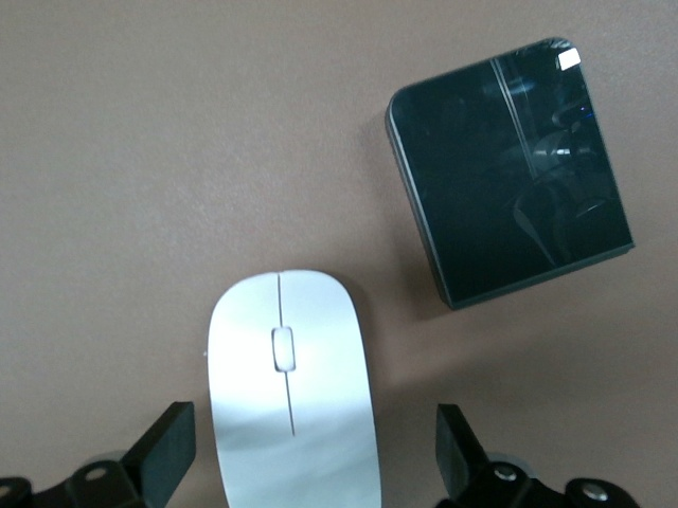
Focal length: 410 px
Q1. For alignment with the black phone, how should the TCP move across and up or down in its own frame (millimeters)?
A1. 65 millimetres right and 104 millimetres up.

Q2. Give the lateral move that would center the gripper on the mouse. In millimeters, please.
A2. 7 millimetres left.

